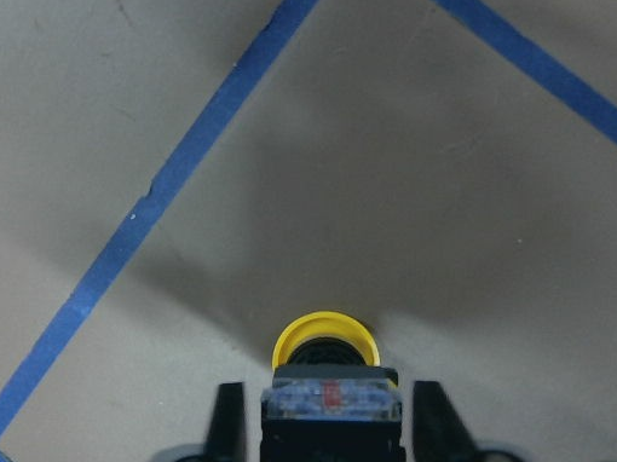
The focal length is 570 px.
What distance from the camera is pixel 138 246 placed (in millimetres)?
199

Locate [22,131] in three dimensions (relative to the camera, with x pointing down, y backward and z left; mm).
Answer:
(-35, -194, 100)

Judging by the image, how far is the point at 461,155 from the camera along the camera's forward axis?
0.189 m

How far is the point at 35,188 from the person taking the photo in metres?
0.197

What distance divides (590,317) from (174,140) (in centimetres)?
15.5

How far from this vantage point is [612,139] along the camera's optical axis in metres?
0.188

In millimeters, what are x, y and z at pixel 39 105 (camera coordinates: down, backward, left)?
(-44, -193, 94)

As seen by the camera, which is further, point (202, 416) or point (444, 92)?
point (202, 416)

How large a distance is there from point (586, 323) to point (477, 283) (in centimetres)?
4.0

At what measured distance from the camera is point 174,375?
20.7 centimetres

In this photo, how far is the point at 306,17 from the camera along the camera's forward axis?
0.184 m

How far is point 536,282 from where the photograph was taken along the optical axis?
0.196 m

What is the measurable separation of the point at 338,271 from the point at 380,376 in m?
0.054

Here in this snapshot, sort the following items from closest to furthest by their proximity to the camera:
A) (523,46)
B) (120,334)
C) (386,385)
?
1. (386,385)
2. (523,46)
3. (120,334)

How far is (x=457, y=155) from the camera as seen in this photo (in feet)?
0.621

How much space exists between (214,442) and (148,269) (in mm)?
91

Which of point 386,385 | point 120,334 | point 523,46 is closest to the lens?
point 386,385

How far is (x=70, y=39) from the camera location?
7.43 inches

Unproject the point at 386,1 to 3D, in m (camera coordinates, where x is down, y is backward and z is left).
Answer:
(-0.074, -0.182, -0.025)

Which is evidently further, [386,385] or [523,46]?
[523,46]

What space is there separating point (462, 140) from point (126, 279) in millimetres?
126

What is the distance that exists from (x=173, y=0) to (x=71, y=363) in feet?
0.442
